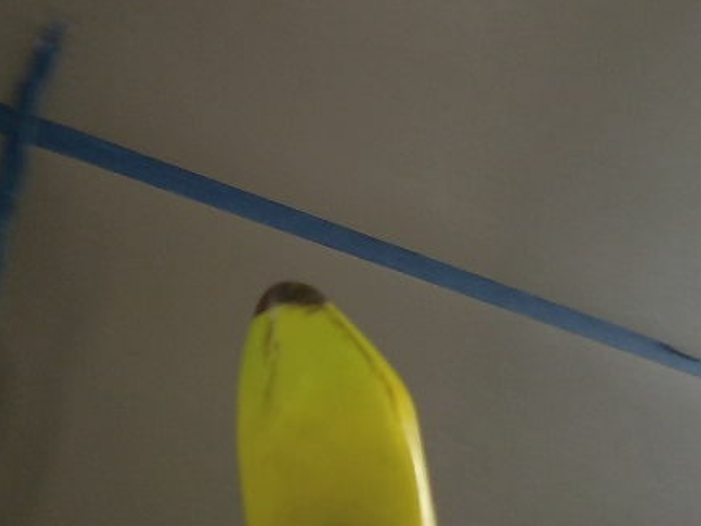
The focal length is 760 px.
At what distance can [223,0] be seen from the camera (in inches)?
11.78

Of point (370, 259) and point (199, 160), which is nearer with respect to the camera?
point (199, 160)

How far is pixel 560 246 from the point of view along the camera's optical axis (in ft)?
1.17

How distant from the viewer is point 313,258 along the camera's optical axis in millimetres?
304

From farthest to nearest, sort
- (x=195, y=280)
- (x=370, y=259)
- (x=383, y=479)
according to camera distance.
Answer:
(x=370, y=259) > (x=195, y=280) > (x=383, y=479)

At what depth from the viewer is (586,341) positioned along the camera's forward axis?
359 millimetres

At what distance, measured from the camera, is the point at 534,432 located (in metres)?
0.34

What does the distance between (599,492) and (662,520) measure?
0.04 m

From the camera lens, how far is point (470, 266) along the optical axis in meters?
0.34

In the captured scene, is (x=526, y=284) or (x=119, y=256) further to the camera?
(x=526, y=284)

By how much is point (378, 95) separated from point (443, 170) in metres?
0.04

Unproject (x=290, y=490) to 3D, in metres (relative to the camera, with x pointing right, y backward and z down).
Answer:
(-0.009, -0.115, 0.035)

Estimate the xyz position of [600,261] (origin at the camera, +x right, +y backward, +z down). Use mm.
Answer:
(119, -367, -1)

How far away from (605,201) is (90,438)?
25.8 centimetres

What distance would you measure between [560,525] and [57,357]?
0.755 ft

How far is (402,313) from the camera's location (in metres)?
0.32

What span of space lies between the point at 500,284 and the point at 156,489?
17.1 centimetres

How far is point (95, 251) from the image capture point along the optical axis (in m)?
0.27

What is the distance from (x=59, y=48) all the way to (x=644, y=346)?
0.959 ft

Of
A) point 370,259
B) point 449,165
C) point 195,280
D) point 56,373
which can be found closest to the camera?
point 56,373

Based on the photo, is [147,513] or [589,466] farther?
[589,466]

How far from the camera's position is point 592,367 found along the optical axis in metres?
0.36

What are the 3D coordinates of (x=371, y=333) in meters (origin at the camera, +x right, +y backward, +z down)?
(0.009, -0.312, 0.029)
